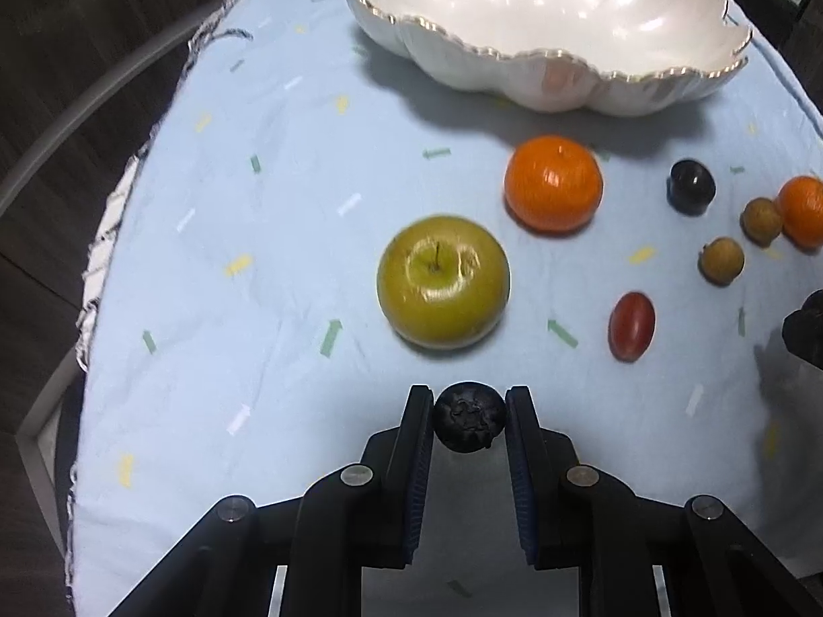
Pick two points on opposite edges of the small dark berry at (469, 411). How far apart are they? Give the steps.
Physical size ≈ 2.1 cm
Endpoints: (469, 382), (469, 453)
Size in the image = 453 - 382 = 71 px
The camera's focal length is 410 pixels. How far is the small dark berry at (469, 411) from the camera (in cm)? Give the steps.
Distance from the camera = focal length · physical size / size in the image = 410 · 2.1 / 71 = 12.1 cm
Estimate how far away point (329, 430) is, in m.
0.147
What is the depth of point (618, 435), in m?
0.150
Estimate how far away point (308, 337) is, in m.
0.162
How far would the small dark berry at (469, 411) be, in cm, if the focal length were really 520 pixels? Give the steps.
Distance from the camera = focal length · physical size / size in the image = 520 · 2.1 / 71 = 15.4 cm
